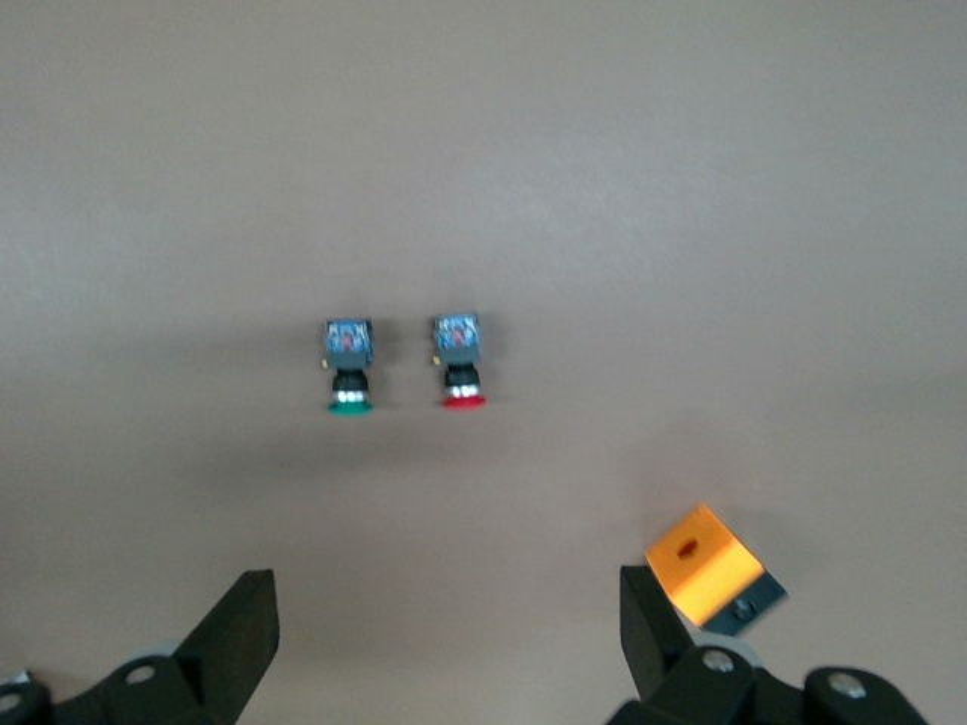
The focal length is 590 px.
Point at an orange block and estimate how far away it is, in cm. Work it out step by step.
Location: (703, 567)
Edges: (671, 531), (731, 600)
Size in the image = √((731 − 671)² + (600 − 531)²) = 91 px
Actual size ≈ 7.8 cm
Depth = focal length × actual size ÷ size in the image = 590 × 7.8 ÷ 91 = 50.6 cm
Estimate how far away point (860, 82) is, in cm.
46.4
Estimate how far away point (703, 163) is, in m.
0.474
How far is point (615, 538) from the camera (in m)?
0.529
